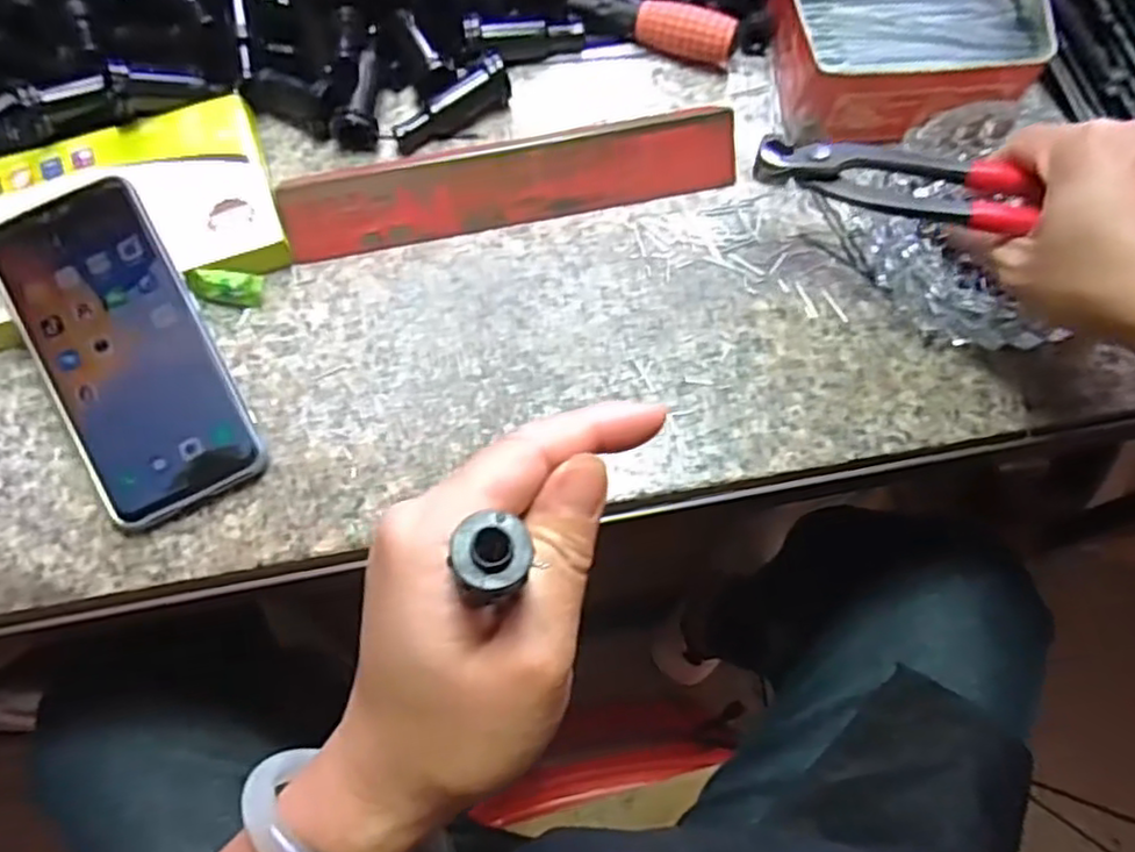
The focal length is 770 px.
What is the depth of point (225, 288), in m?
0.37
